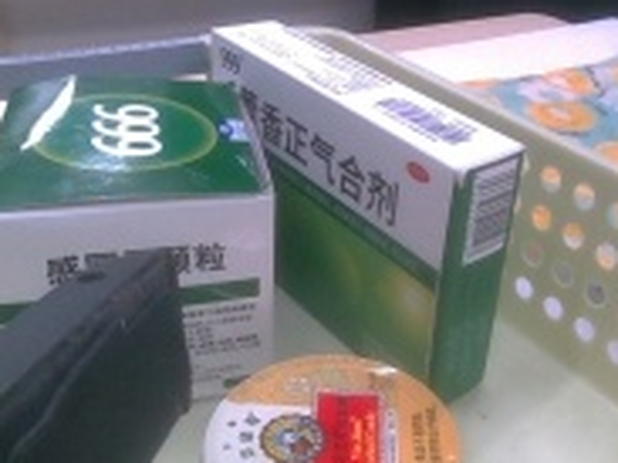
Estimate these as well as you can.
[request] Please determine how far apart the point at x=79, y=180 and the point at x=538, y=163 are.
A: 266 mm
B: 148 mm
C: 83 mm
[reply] B
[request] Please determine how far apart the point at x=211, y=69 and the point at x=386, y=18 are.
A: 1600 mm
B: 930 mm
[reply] A
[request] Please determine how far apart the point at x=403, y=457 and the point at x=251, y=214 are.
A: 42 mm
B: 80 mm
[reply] B
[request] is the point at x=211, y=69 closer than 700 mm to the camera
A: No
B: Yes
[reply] B
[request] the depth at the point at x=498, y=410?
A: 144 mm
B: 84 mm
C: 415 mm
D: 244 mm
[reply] D
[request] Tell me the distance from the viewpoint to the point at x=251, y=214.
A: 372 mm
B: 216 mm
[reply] B
